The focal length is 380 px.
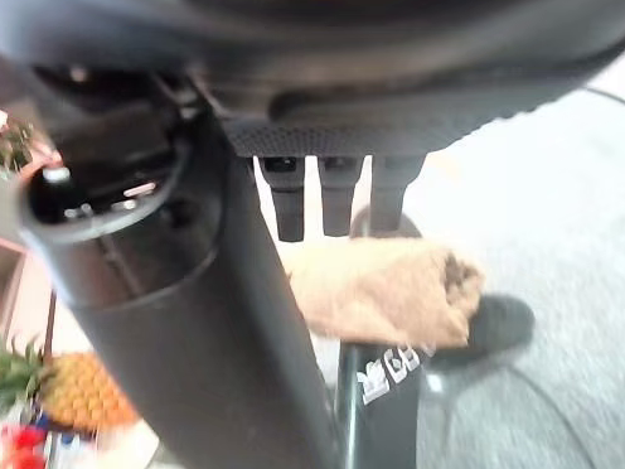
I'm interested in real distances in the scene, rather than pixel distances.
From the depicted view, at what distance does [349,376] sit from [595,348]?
0.369m

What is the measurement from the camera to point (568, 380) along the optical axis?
0.492 metres

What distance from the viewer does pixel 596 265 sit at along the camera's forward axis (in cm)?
53.1

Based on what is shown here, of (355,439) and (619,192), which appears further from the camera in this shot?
(619,192)

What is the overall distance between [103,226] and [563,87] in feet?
0.248

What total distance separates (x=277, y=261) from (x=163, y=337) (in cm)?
2.9

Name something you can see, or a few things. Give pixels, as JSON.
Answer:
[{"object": "cloth", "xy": [387, 290]}]

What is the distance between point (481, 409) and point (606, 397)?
0.499ft

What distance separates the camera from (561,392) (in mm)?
491

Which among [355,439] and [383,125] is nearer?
[383,125]

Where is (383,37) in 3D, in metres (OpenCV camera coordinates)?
(0.009, -0.025, 0.051)

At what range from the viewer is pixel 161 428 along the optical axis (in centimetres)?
7.5

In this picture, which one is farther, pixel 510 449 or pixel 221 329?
pixel 510 449

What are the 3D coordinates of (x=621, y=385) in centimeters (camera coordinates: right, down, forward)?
(37.1, 18.1, 45.6)

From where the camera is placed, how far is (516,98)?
2.61 inches

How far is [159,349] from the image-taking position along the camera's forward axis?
63 mm

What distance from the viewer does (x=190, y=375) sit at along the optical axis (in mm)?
67

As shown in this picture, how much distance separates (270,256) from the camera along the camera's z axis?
3.06 inches
